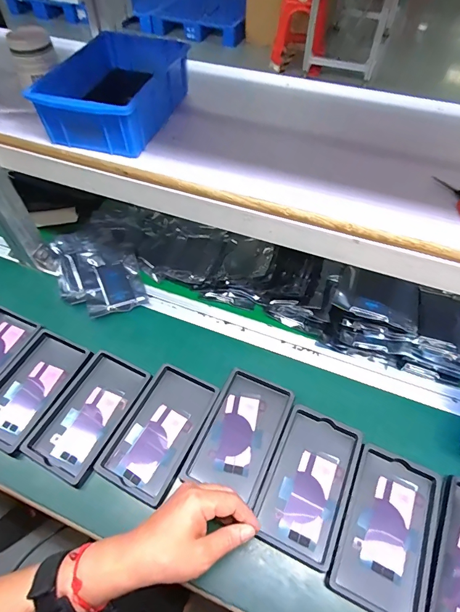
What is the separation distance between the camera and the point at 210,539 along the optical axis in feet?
1.111

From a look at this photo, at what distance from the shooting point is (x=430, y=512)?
41.9 centimetres

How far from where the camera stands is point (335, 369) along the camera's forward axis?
0.542 meters

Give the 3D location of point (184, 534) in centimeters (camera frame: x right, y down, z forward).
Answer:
(-4.0, 20.1, 32.5)

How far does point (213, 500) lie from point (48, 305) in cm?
45.8

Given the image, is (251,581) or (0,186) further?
(0,186)

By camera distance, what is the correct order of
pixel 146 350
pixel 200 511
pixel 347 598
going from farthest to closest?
pixel 146 350 > pixel 347 598 > pixel 200 511

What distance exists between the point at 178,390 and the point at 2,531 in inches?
34.84

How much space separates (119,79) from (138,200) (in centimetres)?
20.5

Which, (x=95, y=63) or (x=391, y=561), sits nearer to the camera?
(x=391, y=561)

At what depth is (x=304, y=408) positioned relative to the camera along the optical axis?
1.584 feet

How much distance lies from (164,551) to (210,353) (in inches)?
11.70

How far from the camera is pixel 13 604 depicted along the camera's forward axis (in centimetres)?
31.7

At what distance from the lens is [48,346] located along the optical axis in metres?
0.547

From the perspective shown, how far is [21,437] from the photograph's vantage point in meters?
0.465

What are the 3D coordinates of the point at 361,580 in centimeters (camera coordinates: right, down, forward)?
(13.7, 28.7, 38.6)

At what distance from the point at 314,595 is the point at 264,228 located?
0.395 meters

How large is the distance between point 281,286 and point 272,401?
0.582ft

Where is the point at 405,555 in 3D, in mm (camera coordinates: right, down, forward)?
(189, 269, 399)

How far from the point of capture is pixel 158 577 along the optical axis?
1.024 feet

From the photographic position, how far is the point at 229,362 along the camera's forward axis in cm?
57.0

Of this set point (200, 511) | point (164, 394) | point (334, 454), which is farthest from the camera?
point (164, 394)
